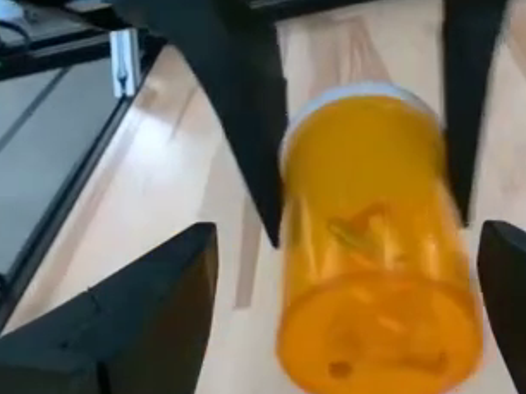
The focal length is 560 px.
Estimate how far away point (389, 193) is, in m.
0.119
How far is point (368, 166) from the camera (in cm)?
12.6
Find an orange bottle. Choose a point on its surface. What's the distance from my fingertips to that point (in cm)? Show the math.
Where the fingertips would meet: at (351, 245), depth ≈ 10.9 cm
Orange bottle: at (380, 322), depth ≈ 10.8 cm
Ahead = object depth - fingertip depth = 10.8 - 10.9 = -0.1 cm
Right of the fingertips ≈ 0.6 cm
Down from the fingertips ≈ 1.5 cm
Total distance = √(ahead² + right² + down²) = √((-0.1)² + 0.6² + 1.5²) = 1.6 cm
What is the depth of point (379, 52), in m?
0.470
